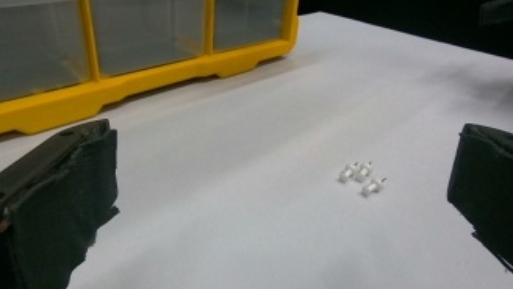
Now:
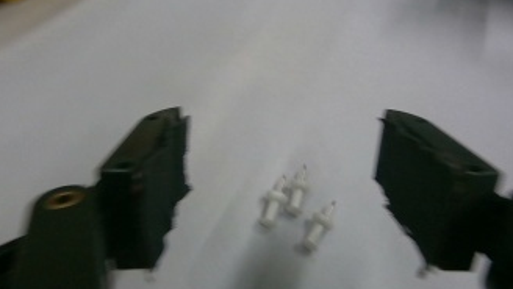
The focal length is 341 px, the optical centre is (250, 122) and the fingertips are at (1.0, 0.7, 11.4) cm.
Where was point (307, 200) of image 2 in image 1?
[370, 175]
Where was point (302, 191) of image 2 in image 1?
[367, 169]
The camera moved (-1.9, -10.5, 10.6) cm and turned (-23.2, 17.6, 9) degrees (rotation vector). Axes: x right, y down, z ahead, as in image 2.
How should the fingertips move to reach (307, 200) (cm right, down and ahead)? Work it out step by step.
Same point in image 1: (370, 175)
Lens distortion: small
With the camera's turn undone = (370, 175) rotated by (23.2, -17.6, -9) degrees = (257, 24)
Disparity in y = 24 − 200 = -176 px
Pixels from centre = 24 − 122 = -98 px
Depth = (focal length × move down − pixels from centre × move ahead) ÷ disparity = (341 × (-10.5) − (-98) × 10.6) ÷ (-176) = (-3580.5 − (-1038.8)) ÷ (-176) = -2541.7 ÷ (-176) = 14.4 cm
Right of the camera = (x − centre x) × depth ÷ focal length = (307 − 250) × 14.4 ÷ 341 = 2.4 cm
Down from the camera = (y − centre y) × depth ÷ focal length = (200 − 122) × 14.4 ÷ 341 = 3.3 cm
From the fingertips = (right, down, depth) − fingertips = (2.4, 3.3, 14.4) − (1.0, 0.7, 11.4) = (1.4, 2.6, 3.0) cm
Would the fingertips close on that exact spot? no
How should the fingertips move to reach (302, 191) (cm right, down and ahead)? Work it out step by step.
Same point in image 1: (367, 169)
Lens distortion: small
With the camera's turn undone = (367, 169) rotated by (23.2, -17.6, -9) degrees = (254, 19)
Disparity in y = 19 − 191 = -172 px
Pixels from centre = 19 − 122 = -103 px
Depth = (focal length × move down − pixels from centre × move ahead) ÷ disparity = (341 × (-10.5) − (-103) × 10.6) ÷ (-172) = (-3580.5 − (-1091.8)) ÷ (-172) = -2488.7 ÷ (-172) = 14.5 cm
Right of the camera = (x − centre x) × depth ÷ focal length = (302 − 250) × 14.5 ÷ 341 = 2.2 cm
Down from the camera = (y − centre y) × depth ÷ focal length = (191 − 122) × 14.5 ÷ 341 = 2.9 cm
From the fingertips = (right, down, depth) − fingertips = (2.2, 2.9, 14.5) − (1.0, 0.7, 11.4) = (1.2, 2.2, 3.1) cm
Would the fingertips close on that exact spot? no
